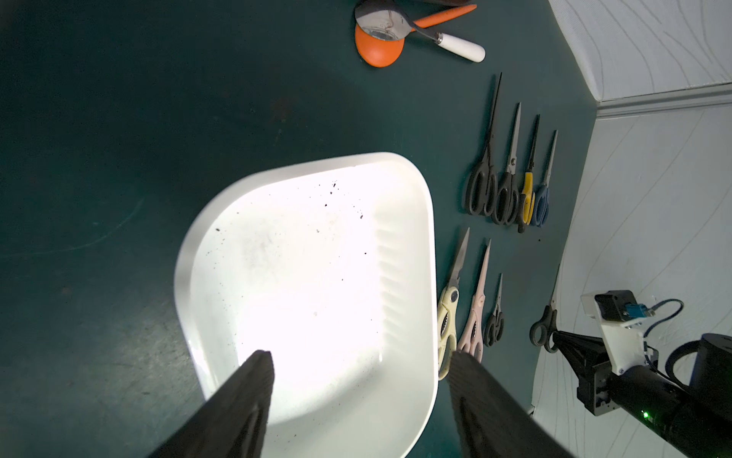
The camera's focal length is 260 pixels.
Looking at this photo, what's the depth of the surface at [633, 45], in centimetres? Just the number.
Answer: 42.6
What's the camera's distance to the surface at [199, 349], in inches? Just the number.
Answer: 4.3
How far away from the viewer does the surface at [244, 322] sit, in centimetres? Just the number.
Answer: 18.0
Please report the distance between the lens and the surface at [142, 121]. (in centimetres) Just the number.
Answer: 13.5
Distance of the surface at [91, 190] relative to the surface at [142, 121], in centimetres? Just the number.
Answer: 4.0
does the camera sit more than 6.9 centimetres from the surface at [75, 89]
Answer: Yes
